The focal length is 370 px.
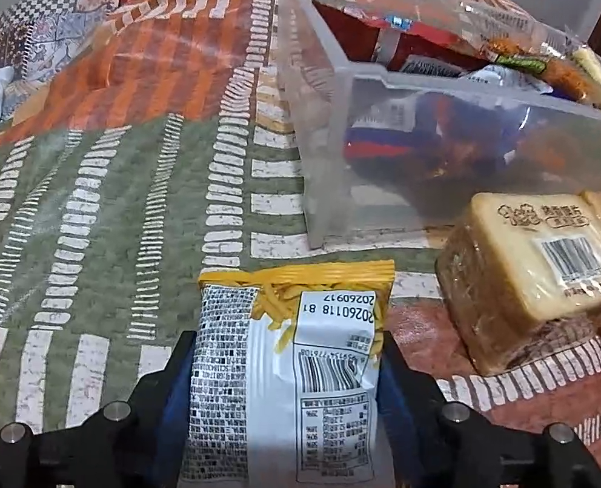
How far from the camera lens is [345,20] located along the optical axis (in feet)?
0.48

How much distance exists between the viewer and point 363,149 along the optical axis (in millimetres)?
116

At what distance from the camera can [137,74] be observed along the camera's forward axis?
0.25 meters

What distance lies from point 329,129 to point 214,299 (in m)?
0.06

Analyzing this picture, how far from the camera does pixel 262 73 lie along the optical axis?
9.86 inches

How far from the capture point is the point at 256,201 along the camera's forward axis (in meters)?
0.17

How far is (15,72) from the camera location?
0.55 m

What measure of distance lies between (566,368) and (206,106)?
227 millimetres

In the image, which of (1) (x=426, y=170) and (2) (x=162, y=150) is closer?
(1) (x=426, y=170)

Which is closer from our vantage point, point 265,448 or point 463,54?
point 265,448

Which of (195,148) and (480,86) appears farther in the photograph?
(195,148)

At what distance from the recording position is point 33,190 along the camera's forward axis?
15.6cm

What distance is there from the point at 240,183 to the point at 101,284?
79 mm

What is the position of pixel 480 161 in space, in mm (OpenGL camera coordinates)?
(70, 32, -130)

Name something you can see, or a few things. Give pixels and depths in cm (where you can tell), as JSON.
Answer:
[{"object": "bed", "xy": [94, 194], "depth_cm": 15.8}, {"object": "yellow chip bag", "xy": [288, 387], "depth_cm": 9.7}, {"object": "clear bin", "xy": [438, 170]}]

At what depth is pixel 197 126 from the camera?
0.625ft

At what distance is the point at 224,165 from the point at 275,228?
0.04m

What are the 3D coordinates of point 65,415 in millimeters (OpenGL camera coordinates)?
(-81, -60, -100)
